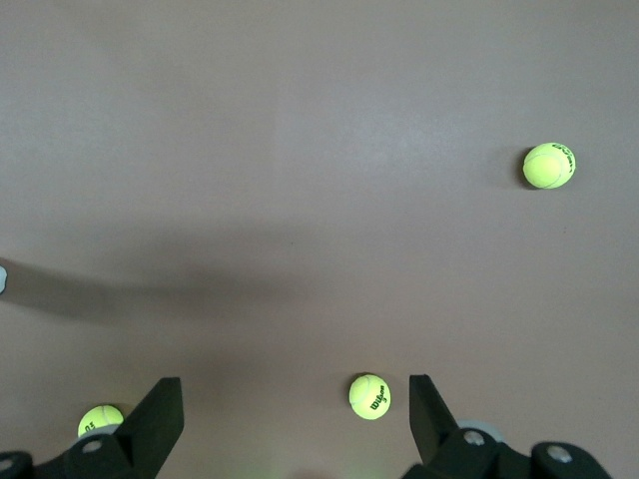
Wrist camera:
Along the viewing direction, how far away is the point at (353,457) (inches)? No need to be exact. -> 28
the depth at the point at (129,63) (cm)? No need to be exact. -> 58
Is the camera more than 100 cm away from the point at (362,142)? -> No.
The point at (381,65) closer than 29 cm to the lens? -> No.
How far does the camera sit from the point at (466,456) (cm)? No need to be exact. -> 10
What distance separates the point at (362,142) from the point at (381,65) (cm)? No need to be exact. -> 12
